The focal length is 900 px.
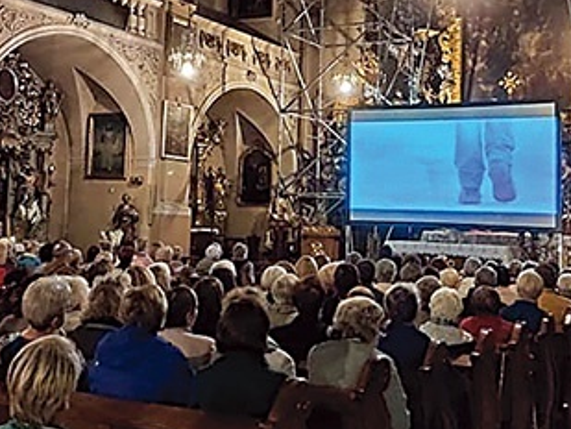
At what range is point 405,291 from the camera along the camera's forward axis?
17.1ft

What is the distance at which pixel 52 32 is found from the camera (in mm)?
13179

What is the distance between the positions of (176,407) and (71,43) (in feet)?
38.7

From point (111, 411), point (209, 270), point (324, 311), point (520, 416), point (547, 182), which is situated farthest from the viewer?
point (547, 182)

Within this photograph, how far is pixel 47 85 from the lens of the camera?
1570 centimetres

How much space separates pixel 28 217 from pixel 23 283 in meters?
9.03

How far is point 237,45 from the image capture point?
17632 mm

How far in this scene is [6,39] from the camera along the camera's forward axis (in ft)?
40.4

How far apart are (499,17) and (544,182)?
5.97 meters

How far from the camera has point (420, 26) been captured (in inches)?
734

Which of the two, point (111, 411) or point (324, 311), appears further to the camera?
point (324, 311)

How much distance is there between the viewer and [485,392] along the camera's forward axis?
4.66 metres

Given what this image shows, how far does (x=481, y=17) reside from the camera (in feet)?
59.8

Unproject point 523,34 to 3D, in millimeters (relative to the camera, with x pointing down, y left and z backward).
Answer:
(-3585, -4740, -17812)

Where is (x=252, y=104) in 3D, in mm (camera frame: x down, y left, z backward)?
(-2362, 714, -19231)

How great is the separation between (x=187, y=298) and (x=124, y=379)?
106cm

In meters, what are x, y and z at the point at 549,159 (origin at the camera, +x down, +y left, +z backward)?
(-0.81, -3.86, -13.25)

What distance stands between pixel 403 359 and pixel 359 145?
1048cm

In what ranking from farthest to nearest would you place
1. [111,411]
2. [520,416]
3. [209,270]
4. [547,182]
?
[547,182], [209,270], [520,416], [111,411]

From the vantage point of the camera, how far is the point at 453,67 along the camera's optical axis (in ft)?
59.9

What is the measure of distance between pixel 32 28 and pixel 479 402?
10.0 metres

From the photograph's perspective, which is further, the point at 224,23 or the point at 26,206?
the point at 224,23

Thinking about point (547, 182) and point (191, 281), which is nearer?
point (191, 281)
